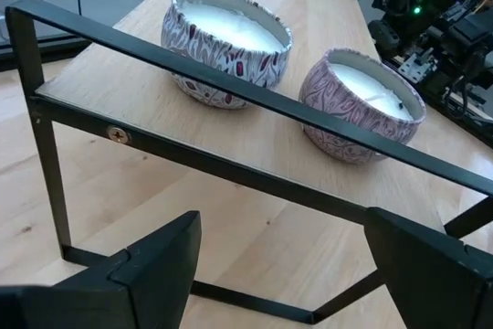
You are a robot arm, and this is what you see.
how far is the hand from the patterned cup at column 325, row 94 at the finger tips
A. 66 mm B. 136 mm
A
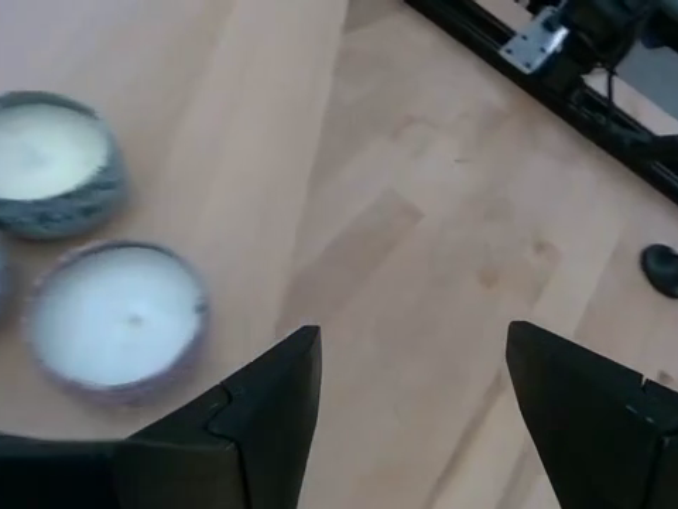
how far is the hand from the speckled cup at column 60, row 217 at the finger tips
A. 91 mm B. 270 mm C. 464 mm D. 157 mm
D
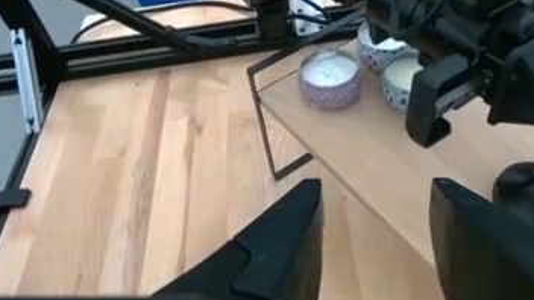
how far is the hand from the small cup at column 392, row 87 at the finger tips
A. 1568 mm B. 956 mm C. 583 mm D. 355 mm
D
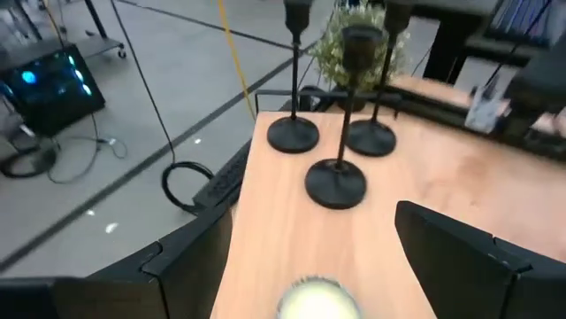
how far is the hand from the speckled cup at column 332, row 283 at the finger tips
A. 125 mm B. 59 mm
A
